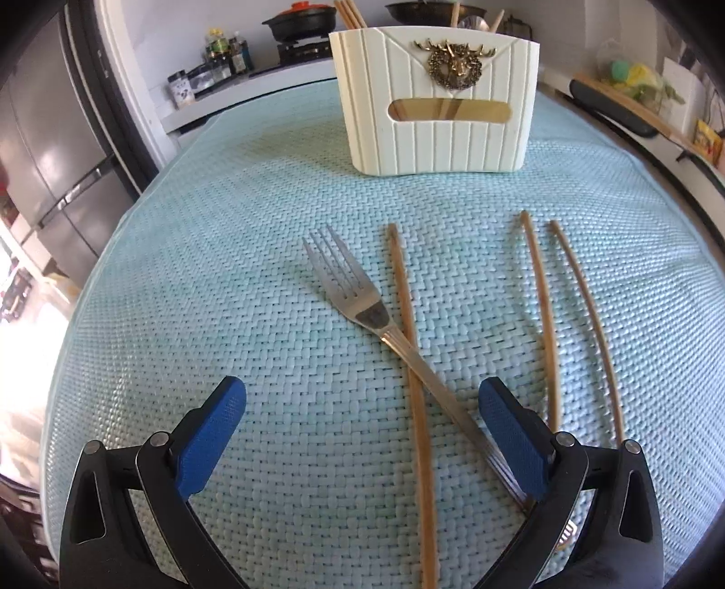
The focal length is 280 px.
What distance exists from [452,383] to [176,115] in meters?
0.831

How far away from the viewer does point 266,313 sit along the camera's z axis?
0.152 metres

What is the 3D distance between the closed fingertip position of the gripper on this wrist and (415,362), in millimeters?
27

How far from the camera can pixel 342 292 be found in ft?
0.498

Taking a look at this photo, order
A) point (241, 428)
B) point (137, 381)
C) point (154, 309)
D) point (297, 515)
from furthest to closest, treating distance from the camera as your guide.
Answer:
point (154, 309) → point (137, 381) → point (241, 428) → point (297, 515)

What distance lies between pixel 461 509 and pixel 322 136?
355 mm

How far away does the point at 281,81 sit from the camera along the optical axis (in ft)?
1.578

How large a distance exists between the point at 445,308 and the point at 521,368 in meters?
0.050

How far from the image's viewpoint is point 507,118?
16.0 centimetres

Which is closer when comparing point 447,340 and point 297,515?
point 297,515

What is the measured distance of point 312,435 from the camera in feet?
0.364

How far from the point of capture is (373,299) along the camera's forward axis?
0.146 metres

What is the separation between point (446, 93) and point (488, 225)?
10.0cm

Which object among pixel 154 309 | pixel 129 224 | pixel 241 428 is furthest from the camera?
pixel 129 224

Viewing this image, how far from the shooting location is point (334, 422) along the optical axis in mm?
113

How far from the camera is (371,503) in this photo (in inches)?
3.57

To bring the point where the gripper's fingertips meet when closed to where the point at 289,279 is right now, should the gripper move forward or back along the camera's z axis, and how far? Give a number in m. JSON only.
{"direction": "forward", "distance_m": 0.034}

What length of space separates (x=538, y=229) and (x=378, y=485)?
0.183 metres

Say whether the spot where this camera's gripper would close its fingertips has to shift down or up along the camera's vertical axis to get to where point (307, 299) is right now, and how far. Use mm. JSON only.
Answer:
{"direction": "up", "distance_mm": 35}

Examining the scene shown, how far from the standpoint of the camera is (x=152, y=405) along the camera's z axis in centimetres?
12.5

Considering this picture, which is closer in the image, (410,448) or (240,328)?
(410,448)

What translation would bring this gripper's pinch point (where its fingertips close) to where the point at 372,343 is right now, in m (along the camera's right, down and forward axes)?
(0.006, -0.014, 0.003)

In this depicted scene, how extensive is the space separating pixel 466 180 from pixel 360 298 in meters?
0.139

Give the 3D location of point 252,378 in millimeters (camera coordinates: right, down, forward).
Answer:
(-55, 39, 131)

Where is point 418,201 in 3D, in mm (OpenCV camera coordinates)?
(42, -71, 189)

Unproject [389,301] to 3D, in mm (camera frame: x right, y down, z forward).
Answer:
(15, 1, 145)

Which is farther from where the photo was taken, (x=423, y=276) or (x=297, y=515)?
(x=423, y=276)
